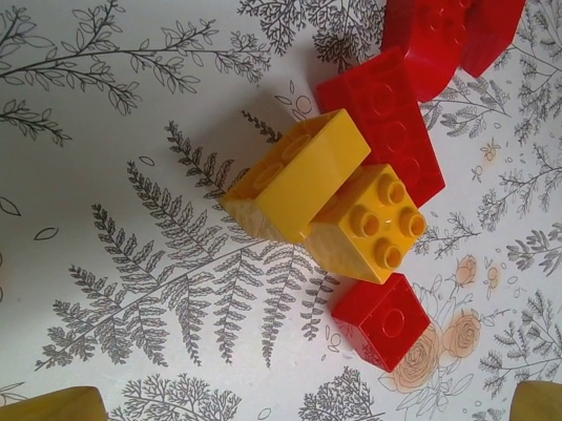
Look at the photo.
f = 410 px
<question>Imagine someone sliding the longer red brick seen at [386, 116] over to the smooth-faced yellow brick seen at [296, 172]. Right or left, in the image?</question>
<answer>left</answer>
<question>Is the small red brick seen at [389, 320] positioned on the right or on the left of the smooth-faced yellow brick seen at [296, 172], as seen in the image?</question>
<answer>right</answer>
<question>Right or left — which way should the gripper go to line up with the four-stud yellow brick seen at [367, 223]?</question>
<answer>right</answer>
